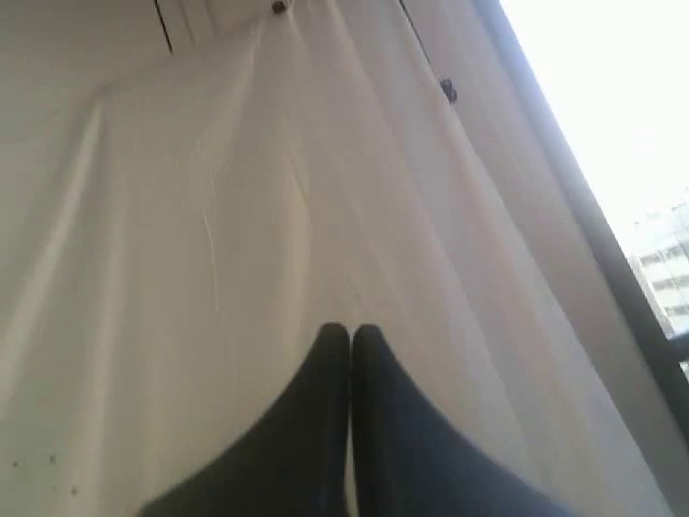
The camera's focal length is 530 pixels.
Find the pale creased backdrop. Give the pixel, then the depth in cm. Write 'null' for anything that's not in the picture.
[269, 194], 51.3 centimetres
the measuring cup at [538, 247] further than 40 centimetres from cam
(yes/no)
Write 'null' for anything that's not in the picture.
null
